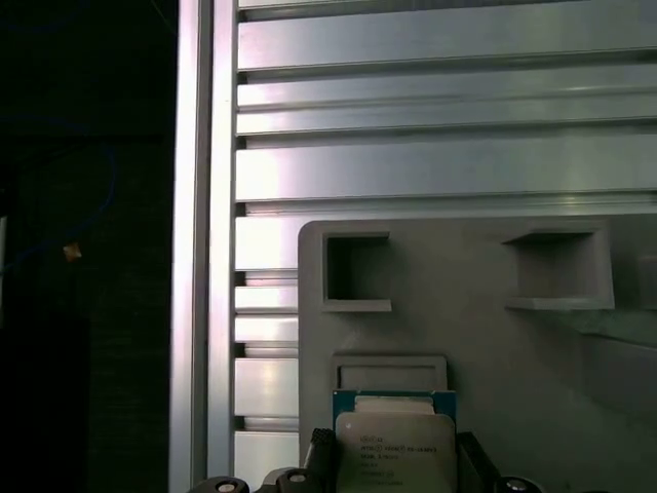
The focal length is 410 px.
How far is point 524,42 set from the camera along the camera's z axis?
233mm

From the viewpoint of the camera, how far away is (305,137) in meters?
0.23

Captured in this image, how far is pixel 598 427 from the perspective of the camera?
0.20m

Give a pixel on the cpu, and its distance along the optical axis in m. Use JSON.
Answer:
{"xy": [395, 446], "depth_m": 0.144}

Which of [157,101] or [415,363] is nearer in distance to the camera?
[415,363]

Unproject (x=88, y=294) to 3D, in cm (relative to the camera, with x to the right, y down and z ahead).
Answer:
(-69.8, 12.1, 117.7)

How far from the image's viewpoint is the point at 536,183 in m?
0.23

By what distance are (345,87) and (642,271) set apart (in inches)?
7.24

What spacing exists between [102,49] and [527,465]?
1.48 meters

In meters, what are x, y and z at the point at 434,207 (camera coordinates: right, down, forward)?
(0.058, -0.024, 0.222)

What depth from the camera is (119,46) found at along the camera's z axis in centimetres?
122.3

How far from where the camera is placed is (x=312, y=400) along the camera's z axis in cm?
20.0

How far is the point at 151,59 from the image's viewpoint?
121.5 centimetres

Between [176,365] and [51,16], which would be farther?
[51,16]

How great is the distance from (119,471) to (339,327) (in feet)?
4.13

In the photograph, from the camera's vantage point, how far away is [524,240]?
19.7cm

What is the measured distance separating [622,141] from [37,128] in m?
1.48

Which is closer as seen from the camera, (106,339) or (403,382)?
(403,382)

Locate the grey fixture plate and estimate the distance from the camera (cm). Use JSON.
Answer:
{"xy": [482, 349], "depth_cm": 20.1}
